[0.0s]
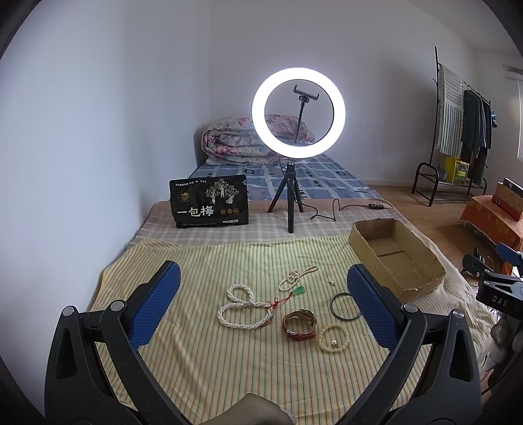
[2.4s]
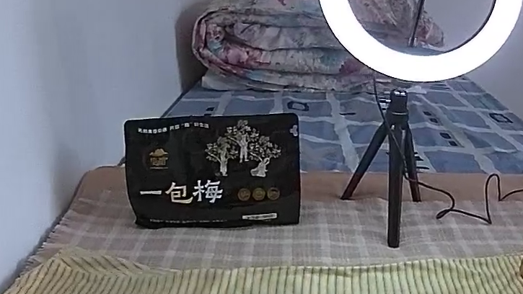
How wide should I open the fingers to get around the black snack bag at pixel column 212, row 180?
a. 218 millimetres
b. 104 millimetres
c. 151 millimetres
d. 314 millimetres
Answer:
c. 151 millimetres
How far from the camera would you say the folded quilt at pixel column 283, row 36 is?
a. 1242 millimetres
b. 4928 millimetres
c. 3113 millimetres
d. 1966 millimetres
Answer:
a. 1242 millimetres
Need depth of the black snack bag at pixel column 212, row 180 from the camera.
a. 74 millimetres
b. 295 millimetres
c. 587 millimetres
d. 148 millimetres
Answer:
c. 587 millimetres
